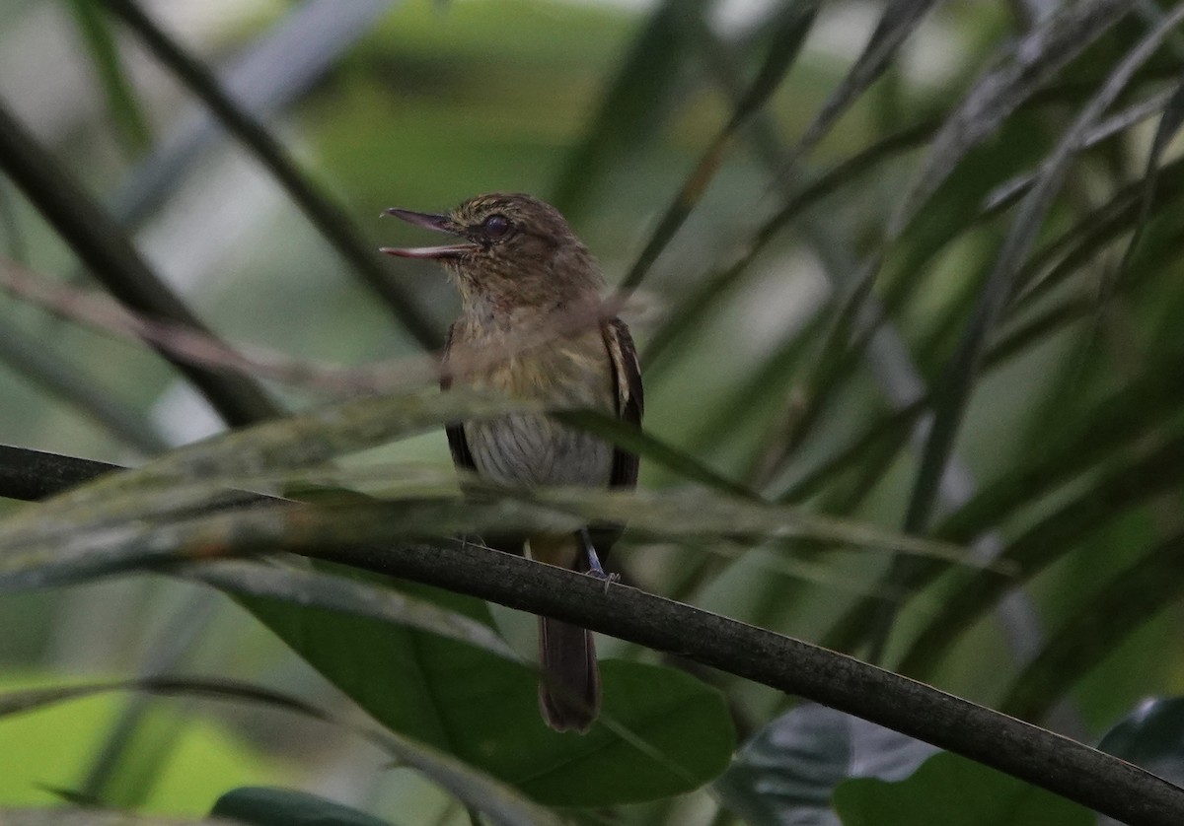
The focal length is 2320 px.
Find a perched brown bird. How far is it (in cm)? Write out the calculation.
Position in the image: (549, 370)
Endpoints: (505, 194), (586, 729)
Size in the image = √((586 − 505)² + (729 − 194)²) = 541 px
Real size ≈ 15.5 cm
Distance = focal length × real size ÷ size in the image = 2320 × 15.5 ÷ 541 = 66.5 cm
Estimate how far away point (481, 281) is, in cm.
69.5
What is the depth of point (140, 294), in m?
0.489
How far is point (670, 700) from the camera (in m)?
0.396
